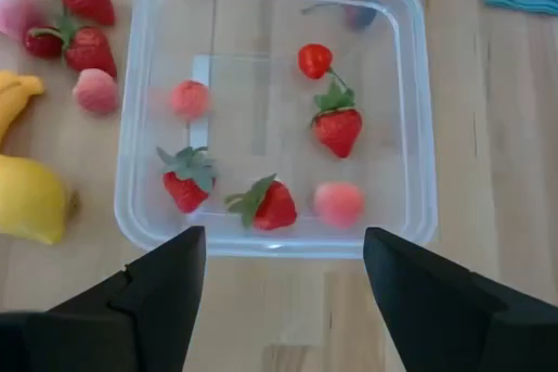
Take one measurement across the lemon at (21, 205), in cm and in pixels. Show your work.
Actual span ≈ 4.5 cm
Endpoints: (14, 235), (33, 160)
Span in the image = sqrt((33 - 14)^2 + (235 - 160)^2) = 77 px
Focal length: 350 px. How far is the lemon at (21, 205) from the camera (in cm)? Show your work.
Depth = focal length * actual span / span in the image = 350 * 4.5 / 77 = 20.5 cm
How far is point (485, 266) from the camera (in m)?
0.259
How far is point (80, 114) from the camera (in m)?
0.245
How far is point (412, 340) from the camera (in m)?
0.080
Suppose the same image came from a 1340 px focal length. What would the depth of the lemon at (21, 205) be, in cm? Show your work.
Depth = focal length * actual span / span in the image = 1340 * 4.5 / 77 = 78.3 cm
